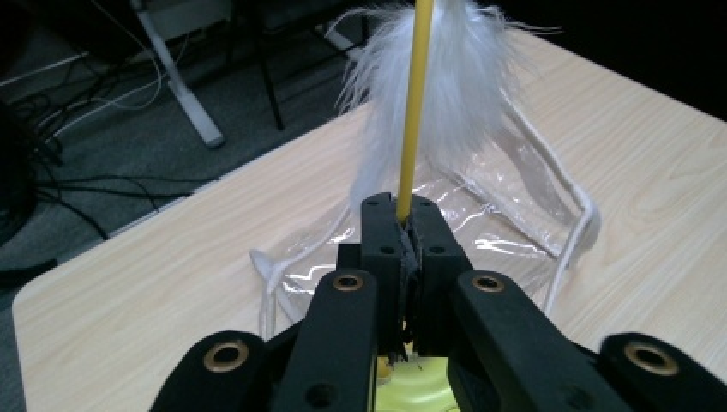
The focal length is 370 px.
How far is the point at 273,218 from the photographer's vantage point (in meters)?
0.43

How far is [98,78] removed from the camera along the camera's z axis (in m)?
1.76

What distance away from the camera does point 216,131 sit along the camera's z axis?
56.50 inches

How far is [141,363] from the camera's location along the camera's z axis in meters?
0.34

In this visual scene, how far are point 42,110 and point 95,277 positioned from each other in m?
1.75

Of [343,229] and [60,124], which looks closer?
[343,229]

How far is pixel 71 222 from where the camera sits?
48.94 inches

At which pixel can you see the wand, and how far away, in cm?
[414,103], 8.6 cm

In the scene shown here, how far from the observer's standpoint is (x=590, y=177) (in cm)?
43.7

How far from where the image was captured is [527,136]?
22.3 cm

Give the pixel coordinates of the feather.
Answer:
[463, 78]

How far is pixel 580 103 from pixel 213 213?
51.0 cm

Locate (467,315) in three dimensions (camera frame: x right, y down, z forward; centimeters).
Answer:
(2.0, 2.0, 6.9)

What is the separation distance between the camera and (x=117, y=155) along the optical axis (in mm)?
1433

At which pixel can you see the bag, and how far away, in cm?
(489, 246), 38.8 cm

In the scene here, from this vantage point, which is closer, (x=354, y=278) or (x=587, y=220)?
(x=354, y=278)

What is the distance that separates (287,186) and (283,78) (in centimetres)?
135.0

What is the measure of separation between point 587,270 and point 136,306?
0.45 m

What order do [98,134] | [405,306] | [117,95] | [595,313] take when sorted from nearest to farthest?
[405,306]
[595,313]
[98,134]
[117,95]

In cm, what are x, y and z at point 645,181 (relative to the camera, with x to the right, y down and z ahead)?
(33.1, -2.8, 42.9)
